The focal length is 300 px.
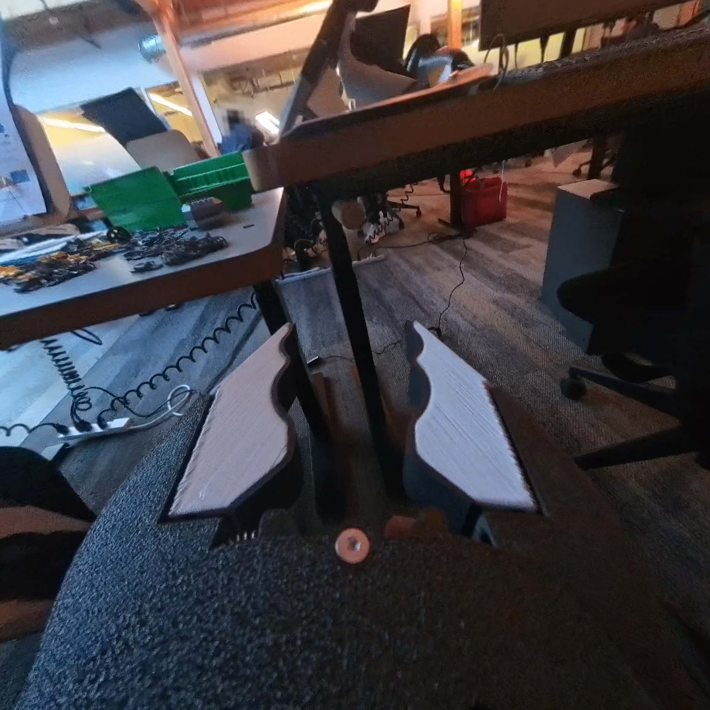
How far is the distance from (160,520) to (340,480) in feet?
2.727

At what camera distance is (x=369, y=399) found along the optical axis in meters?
0.889

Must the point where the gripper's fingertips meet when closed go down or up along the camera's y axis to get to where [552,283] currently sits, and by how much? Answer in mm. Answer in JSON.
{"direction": "up", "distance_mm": 281}

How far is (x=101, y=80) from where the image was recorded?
4.336m

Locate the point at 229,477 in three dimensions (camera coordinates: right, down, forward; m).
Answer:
(-0.028, 0.027, 0.067)

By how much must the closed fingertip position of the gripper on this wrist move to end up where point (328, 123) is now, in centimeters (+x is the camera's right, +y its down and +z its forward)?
(-2.1, -17.5, 9.0)

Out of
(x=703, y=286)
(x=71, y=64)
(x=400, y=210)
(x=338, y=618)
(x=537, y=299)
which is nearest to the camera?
(x=338, y=618)

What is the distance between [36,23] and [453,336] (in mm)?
6725

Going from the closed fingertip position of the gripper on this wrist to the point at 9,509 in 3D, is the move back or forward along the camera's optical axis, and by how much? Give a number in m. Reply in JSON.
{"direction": "forward", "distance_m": 0.072}

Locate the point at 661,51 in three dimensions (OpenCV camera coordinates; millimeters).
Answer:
(270, -267, 262)

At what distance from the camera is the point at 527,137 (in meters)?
0.346

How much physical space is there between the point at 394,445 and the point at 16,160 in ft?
3.474

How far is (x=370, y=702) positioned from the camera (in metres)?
0.037

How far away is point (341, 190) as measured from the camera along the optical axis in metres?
0.344

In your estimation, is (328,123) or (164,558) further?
(328,123)

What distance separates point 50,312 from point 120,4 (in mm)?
6824

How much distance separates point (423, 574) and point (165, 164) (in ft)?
7.857

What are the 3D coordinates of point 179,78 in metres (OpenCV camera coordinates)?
(-2.886, -4.530, 4.888)

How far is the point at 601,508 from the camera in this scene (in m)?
0.062

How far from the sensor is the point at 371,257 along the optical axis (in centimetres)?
215.1

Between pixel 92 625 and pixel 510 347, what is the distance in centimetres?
126.2

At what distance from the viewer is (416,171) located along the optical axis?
35.0 cm

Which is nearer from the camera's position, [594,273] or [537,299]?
[594,273]

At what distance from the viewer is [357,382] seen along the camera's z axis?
112.8 centimetres

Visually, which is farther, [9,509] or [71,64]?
[71,64]

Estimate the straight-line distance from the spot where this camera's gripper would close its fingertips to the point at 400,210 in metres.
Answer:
3.560

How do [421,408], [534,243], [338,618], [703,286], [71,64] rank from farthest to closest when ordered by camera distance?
[71,64]
[534,243]
[703,286]
[421,408]
[338,618]
